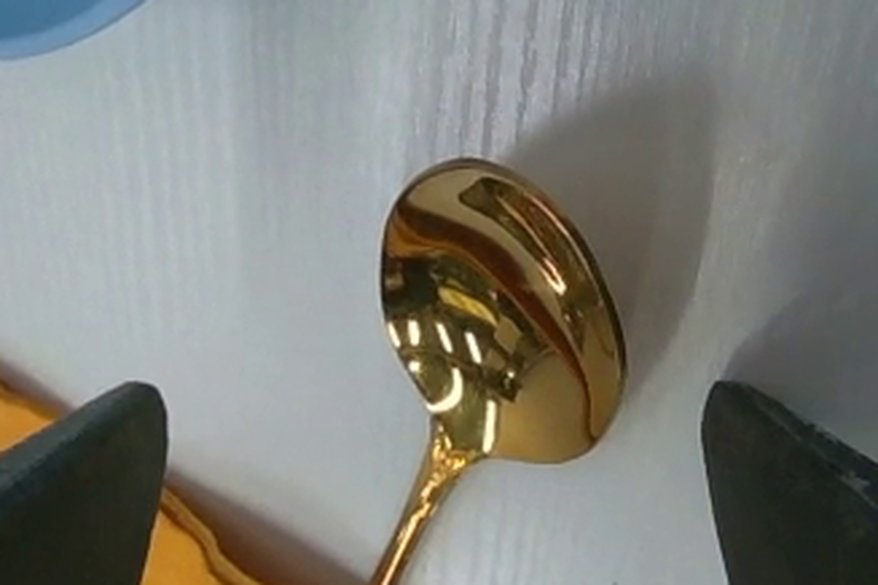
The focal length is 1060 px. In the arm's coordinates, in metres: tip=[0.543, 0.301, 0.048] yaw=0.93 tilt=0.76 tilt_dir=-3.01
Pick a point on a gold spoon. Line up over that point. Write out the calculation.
Gold spoon: at (500, 317)
Going straight down, the gripper lands at: (447, 391)
Offset right in the picture ≈ 0.010 m
Offset up in the picture ≈ 0.015 m
Picture right, in the arm's axes = (cos(yaw), sin(yaw)) = (cos(0.93), sin(0.93)) = (0.598, 0.802)
Picture up, in the arm's axes = (-sin(yaw), cos(yaw)) = (-0.802, 0.598)
Move = offset right · picture right + offset up · picture up = 0.010 · (0.598, 0.802) + 0.015 · (-0.802, 0.598) = (-0.006, 0.017) m
Target = tip + move = (0.543, 0.301) + (-0.006, 0.017) = (0.537, 0.318) m
Distance to move = √((-0.006)² + 0.017²) = 0.018 m
Lined up already (within 0.02 m)? 0.018 < 0.02, so yes
